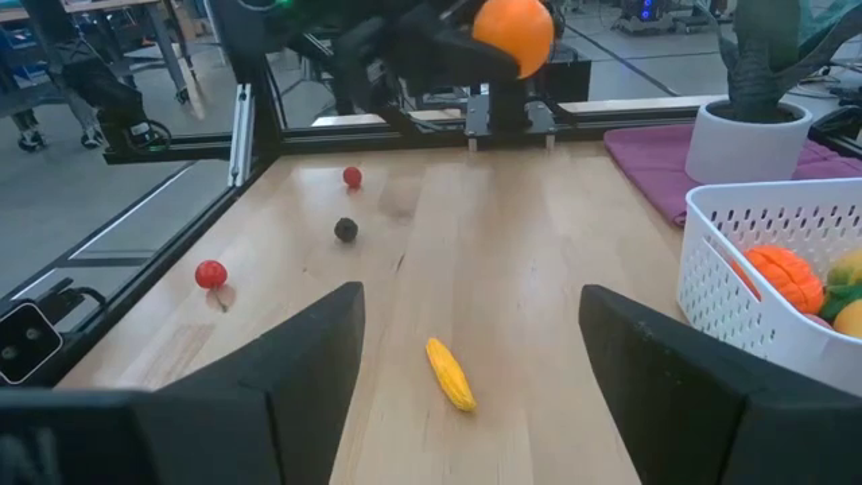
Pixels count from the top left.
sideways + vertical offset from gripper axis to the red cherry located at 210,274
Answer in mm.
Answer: Left: 207 millimetres, down: 110 millimetres
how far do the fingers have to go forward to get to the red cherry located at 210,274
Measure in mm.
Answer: 256 millimetres
